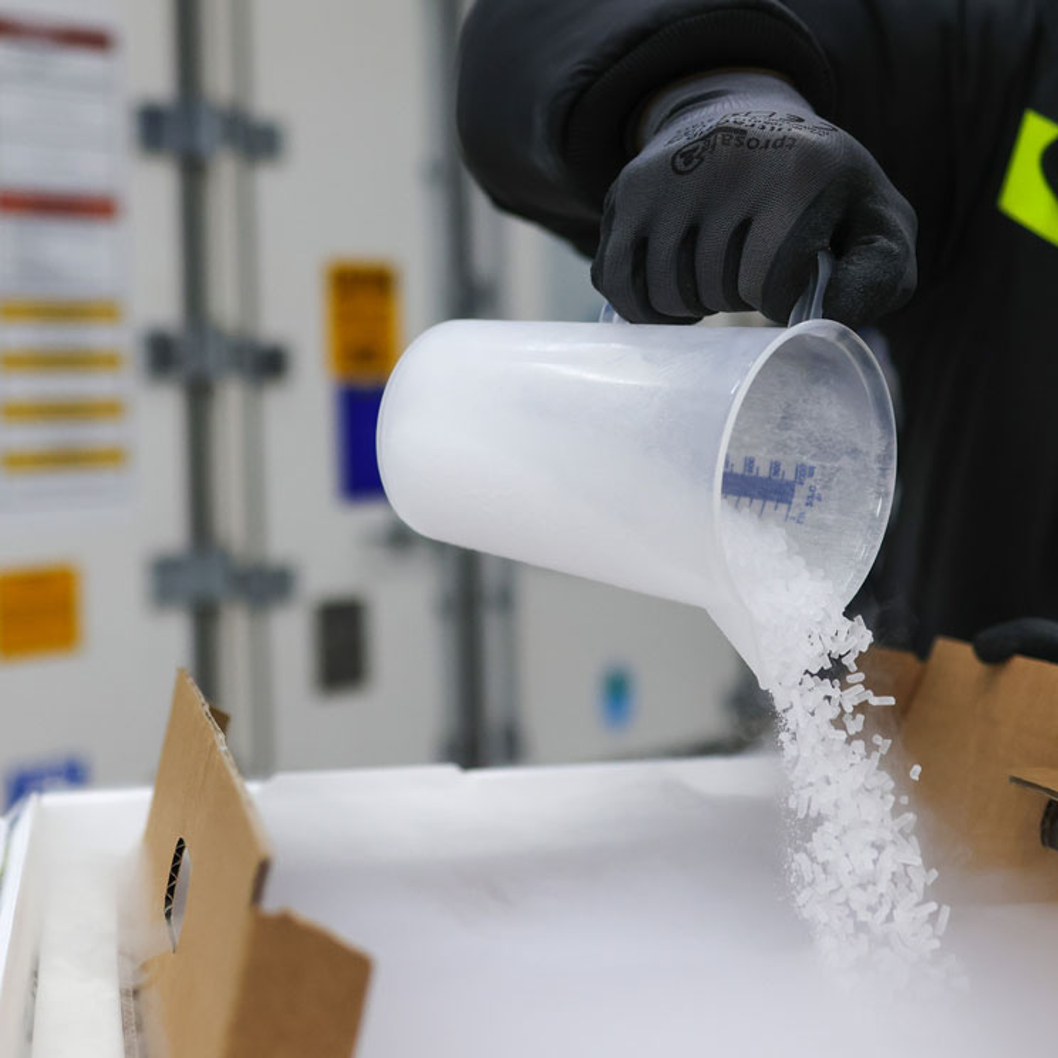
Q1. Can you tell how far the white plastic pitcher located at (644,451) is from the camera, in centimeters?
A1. 64.3 cm

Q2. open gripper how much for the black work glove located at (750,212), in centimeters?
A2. 12.0 cm

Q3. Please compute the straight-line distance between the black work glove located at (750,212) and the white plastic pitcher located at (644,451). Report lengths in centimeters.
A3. 10.3 cm

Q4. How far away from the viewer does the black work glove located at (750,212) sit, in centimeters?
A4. 65.6 cm

